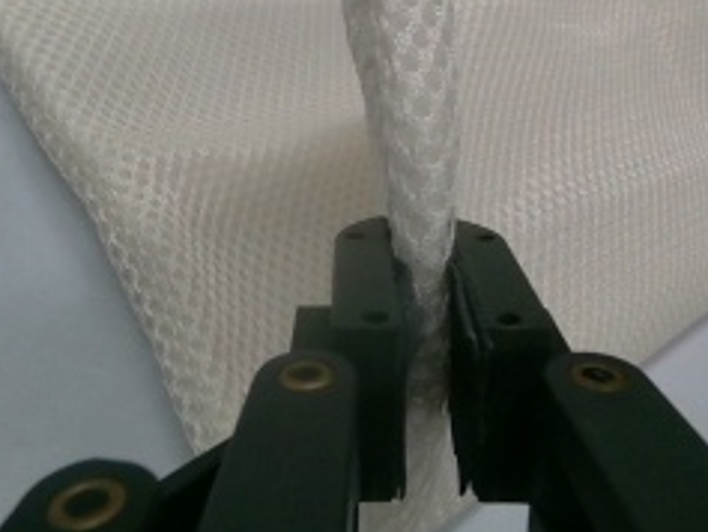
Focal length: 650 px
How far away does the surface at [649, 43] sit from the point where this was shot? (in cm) Roughly 27.3cm.
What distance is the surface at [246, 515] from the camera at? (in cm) Roughly 5.5cm.
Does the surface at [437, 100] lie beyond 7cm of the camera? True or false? True.
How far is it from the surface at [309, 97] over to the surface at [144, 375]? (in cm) Roughly 9.9cm.
